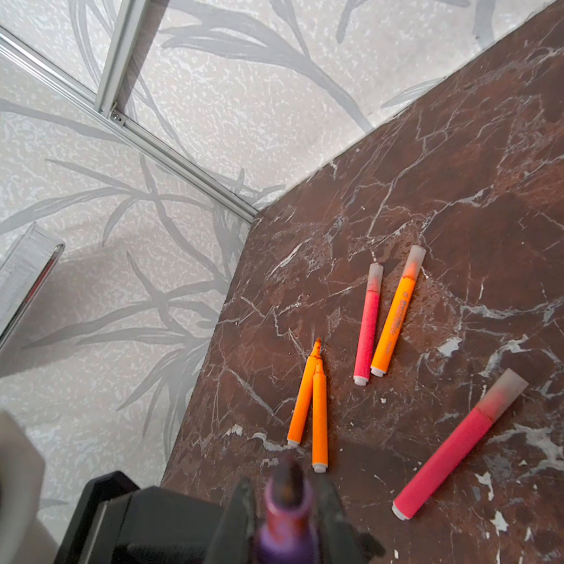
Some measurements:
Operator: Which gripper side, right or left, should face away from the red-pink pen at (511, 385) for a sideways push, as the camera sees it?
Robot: left
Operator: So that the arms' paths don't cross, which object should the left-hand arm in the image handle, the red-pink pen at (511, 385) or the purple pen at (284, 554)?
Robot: the purple pen
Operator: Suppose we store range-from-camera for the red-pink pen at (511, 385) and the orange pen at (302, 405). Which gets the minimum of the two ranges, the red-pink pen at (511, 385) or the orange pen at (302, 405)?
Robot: the red-pink pen
